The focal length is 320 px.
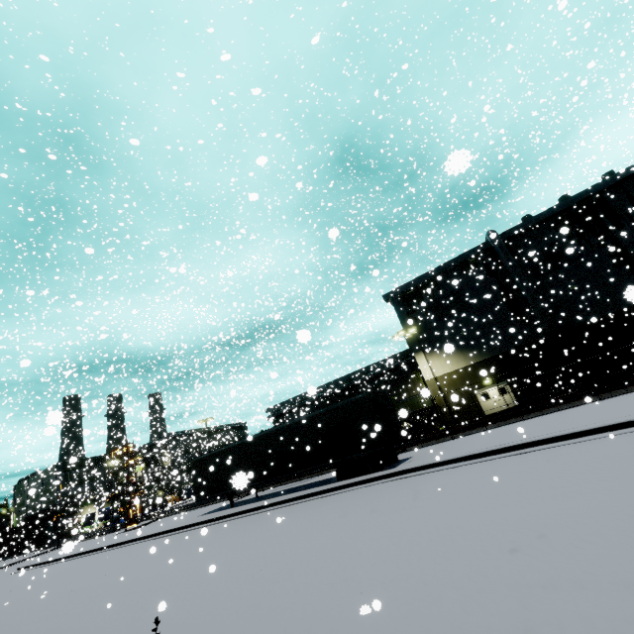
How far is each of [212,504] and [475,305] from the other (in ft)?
107

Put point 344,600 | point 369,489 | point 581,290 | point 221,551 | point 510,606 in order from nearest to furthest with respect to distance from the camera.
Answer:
point 510,606
point 344,600
point 221,551
point 369,489
point 581,290

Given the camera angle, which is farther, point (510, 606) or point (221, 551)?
point (221, 551)

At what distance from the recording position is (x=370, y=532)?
7418mm

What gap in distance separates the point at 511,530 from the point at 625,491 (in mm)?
2022

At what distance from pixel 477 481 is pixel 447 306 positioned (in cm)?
2792

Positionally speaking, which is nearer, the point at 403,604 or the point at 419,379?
the point at 403,604

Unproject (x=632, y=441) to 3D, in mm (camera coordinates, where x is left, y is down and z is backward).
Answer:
(-7904, 3115, -7941)

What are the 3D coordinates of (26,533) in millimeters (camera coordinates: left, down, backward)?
(55289, 41161, -60281)

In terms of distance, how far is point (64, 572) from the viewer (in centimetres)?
1755

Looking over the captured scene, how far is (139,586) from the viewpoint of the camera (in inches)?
365

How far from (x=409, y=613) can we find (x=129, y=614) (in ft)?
23.0

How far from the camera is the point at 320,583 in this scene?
5496 mm

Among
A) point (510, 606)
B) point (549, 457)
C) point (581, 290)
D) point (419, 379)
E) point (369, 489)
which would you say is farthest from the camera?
point (419, 379)

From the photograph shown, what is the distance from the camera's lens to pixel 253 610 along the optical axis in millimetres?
5301

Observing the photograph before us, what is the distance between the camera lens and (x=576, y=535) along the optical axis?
4.42 m

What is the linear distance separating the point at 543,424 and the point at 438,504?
28.2 ft

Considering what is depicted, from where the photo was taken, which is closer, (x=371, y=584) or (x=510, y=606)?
(x=510, y=606)

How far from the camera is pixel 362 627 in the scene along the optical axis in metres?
3.86

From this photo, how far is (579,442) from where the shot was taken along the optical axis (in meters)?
9.55

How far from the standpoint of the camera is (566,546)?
419 cm

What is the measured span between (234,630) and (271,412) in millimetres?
53467

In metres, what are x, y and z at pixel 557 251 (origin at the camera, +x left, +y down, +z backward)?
(-22.63, -6.21, -29.86)
